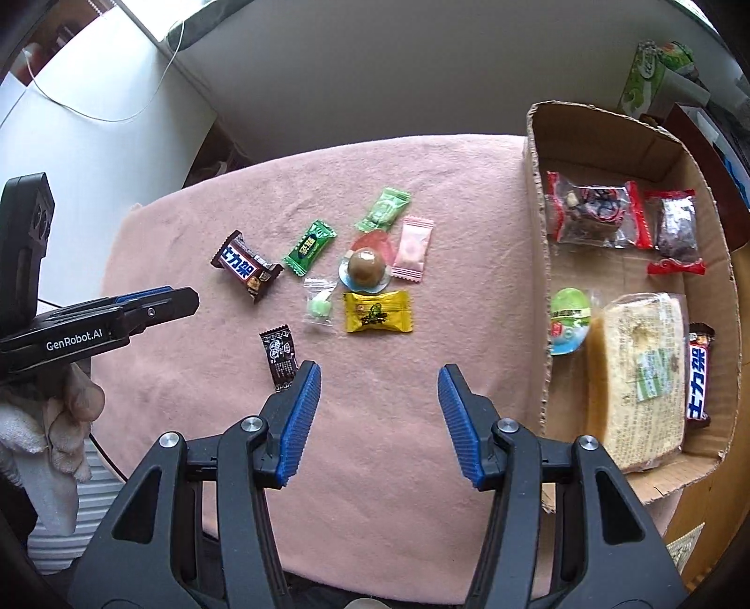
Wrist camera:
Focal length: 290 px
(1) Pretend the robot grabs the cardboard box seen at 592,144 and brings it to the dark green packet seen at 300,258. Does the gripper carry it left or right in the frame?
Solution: left
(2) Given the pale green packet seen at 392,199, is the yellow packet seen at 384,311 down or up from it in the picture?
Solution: down
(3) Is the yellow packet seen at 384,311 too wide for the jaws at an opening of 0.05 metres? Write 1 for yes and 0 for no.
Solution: 0
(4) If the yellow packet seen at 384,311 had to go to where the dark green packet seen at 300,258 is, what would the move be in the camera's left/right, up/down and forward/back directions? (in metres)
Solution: 0.068 metres to the left; 0.041 metres up; 0.036 metres forward
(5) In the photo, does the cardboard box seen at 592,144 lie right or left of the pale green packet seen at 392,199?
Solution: right
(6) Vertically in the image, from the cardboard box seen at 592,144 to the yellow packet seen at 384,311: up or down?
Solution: down
